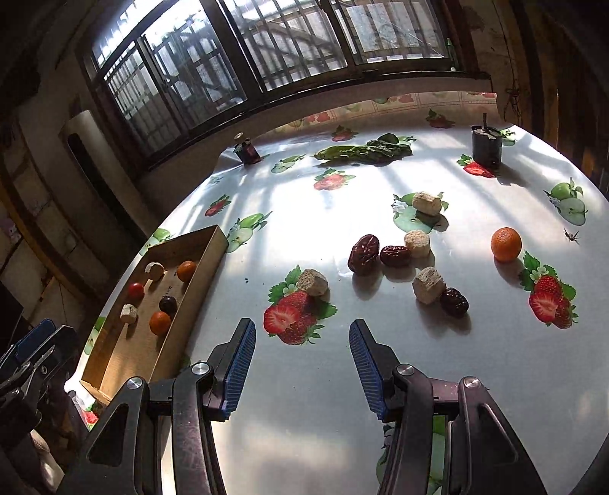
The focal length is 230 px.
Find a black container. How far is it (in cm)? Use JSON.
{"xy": [483, 138], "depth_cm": 24.7}
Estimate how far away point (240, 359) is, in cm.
9.1
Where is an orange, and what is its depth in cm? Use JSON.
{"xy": [159, 322], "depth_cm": 24.8}
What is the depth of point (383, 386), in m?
0.07
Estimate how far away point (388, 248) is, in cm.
21.5
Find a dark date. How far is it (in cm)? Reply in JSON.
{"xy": [364, 253], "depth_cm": 21.4}
